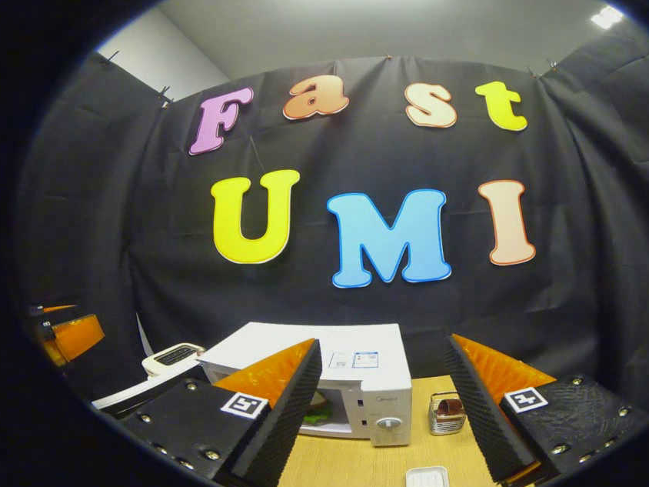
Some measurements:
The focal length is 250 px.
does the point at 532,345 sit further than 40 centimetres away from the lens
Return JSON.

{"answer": true}

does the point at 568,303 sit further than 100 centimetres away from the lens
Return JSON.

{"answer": false}

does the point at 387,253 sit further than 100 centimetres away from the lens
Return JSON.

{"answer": false}

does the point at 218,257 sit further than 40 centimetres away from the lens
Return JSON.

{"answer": true}

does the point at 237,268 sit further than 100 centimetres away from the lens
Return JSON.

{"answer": false}

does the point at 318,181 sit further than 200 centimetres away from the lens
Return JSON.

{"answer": false}

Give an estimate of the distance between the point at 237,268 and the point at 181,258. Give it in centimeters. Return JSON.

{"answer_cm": 24.8}

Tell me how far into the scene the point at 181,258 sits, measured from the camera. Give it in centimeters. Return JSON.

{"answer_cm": 78.1}

